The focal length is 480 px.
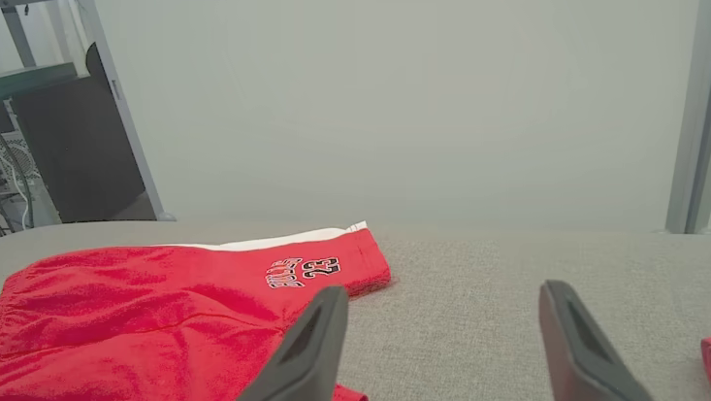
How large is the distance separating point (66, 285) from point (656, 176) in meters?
0.75

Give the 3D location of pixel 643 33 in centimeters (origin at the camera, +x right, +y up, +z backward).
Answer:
(39.9, 23.6, -63.4)

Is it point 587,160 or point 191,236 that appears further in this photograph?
point 587,160

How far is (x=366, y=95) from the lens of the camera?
81.9 cm

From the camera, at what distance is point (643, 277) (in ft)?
1.15

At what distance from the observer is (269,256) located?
46.6 centimetres

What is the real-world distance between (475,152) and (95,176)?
156.5 centimetres

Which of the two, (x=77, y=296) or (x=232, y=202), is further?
(x=232, y=202)

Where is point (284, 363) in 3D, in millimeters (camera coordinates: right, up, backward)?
(-12, -29, -84)

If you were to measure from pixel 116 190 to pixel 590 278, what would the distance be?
6.496ft

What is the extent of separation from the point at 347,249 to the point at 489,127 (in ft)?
1.33

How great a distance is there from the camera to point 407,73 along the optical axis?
0.78 m

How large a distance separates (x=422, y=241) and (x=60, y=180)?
1.59 metres

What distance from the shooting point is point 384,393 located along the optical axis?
0.27 meters

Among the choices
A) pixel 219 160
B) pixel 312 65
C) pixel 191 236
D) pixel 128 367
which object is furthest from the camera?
pixel 219 160

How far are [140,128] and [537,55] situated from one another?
0.75 metres

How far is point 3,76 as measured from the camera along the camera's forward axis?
1441 mm

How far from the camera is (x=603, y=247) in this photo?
412 mm

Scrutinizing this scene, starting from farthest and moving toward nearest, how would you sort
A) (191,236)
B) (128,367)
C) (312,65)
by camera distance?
(312,65) > (191,236) > (128,367)

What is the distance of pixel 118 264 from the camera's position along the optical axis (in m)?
0.43

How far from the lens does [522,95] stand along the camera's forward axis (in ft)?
2.37

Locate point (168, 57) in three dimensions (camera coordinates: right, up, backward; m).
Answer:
(-0.322, 0.246, -0.934)
